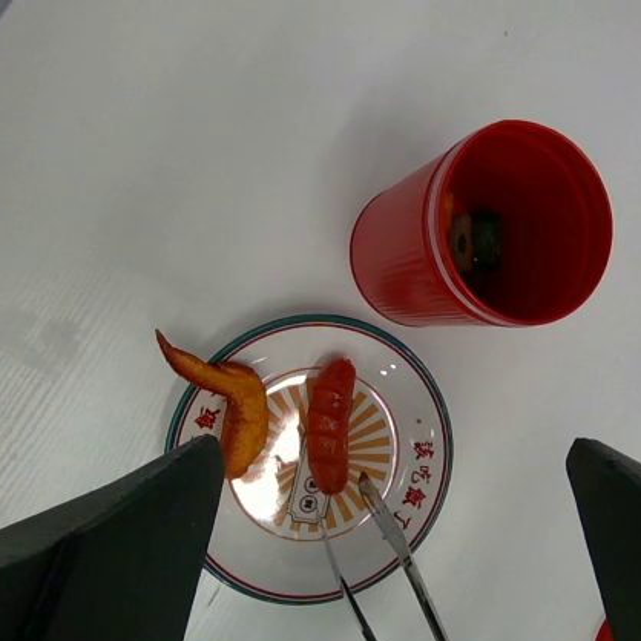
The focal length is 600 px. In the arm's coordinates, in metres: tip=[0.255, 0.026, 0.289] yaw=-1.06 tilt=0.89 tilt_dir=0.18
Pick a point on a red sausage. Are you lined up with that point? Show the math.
Red sausage: at (328, 417)
Spot straight below the gripper: (255, 385)
Gap right in the picture ≈ 0.049 m
Gap up in the picture ≈ -0.023 m
Picture right, in the arm's axes = (cos(yaw), sin(yaw)) = (cos(-1.06), sin(-1.06)) = (0.489, -0.872)
Picture up, in the arm's axes = (-sin(yaw), cos(yaw)) = (0.872, 0.489)
Move = gap right × picture right + gap up × picture up = 0.049 × (0.489, -0.872) + (-0.023) × (0.872, 0.489) = (0.004, -0.054) m
Goal = tip + move = (0.255, 0.026) + (0.004, -0.054) = (0.259, -0.028) m
Length of the move = √(0.004² + (-0.054)²) = 0.054 m
Lined up (within 0.02 m)? 0.054 ≥ 0.02, so no
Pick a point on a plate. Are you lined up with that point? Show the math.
Plate: at (267, 552)
Spot straight below the gripper: (255, 385)
Gap right in the picture ≈ 0.011 m
Gap up in the picture ≈ -0.117 m
Picture right, in the arm's axes = (cos(yaw), sin(yaw)) = (cos(-1.06), sin(-1.06)) = (0.489, -0.872)
Picture up, in the arm's axes = (-sin(yaw), cos(yaw)) = (0.872, 0.489)
Move = gap right × picture right + gap up × picture up = 0.011 × (0.489, -0.872) + (-0.117) × (0.872, 0.489) = (-0.097, -0.067) m
Goal = tip + move = (0.255, 0.026) + (-0.097, -0.067) = (0.158, -0.041) m
Length of the move = √((-0.097)² + (-0.067)²) = 0.118 m
Lined up (within 0.02 m)? 0.118 ≥ 0.02, so no
